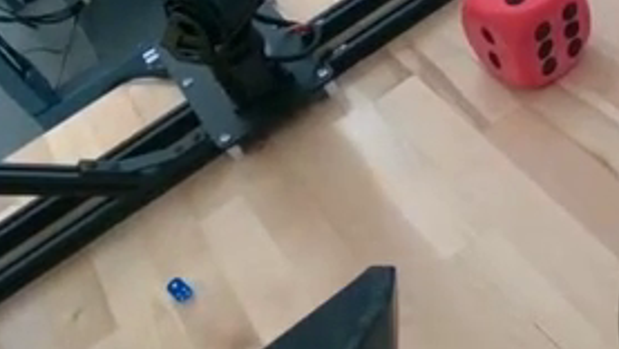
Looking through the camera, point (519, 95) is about 23.7 inches away.
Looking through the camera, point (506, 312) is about 19.1 inches away.
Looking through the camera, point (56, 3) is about 99.3 inches away.
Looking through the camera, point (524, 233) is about 20.3 inches away.
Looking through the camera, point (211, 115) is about 27.6 inches away.
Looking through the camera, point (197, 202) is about 26.7 inches away.
